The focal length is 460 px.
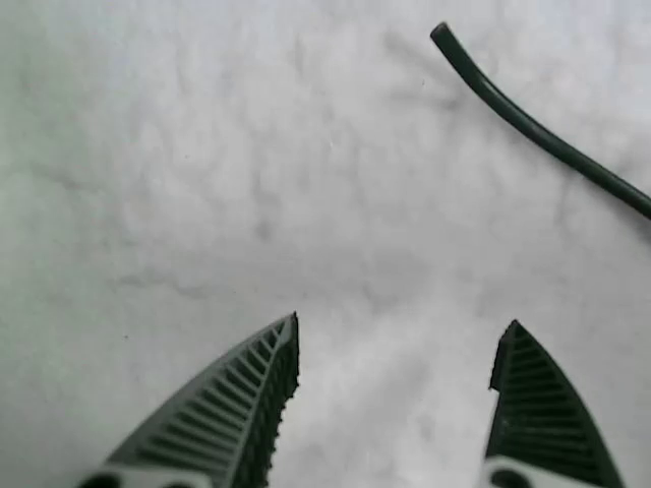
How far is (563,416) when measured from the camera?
0.286 feet

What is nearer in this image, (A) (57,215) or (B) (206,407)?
(B) (206,407)

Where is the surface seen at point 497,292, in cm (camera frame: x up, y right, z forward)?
(-1.6, 5.3, 13.5)

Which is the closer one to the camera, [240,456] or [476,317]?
[240,456]

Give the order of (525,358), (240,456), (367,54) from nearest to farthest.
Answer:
(240,456) → (525,358) → (367,54)

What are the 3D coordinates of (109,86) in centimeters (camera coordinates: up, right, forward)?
(4.3, -5.9, 13.3)

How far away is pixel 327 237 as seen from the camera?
0.14m

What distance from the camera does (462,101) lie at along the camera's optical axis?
127 mm

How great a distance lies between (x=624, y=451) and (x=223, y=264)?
136 millimetres

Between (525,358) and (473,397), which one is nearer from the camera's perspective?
(525,358)

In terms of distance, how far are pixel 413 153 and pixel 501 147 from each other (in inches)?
0.95

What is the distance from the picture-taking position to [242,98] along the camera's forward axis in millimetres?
131

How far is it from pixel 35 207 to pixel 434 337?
0.416 ft

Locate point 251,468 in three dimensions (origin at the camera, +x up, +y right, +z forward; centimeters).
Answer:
(-4.2, -1.2, 8.5)

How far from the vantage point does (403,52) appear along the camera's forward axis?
126 mm

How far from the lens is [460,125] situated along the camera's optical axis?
0.420 ft

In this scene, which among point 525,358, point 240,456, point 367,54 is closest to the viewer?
point 240,456

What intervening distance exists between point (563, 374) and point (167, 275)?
0.11 m

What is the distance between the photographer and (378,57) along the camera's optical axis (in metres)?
0.13

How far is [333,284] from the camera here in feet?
0.45

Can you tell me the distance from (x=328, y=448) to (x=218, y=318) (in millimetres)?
54

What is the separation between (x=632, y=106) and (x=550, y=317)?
6.2cm

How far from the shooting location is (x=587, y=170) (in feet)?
0.42
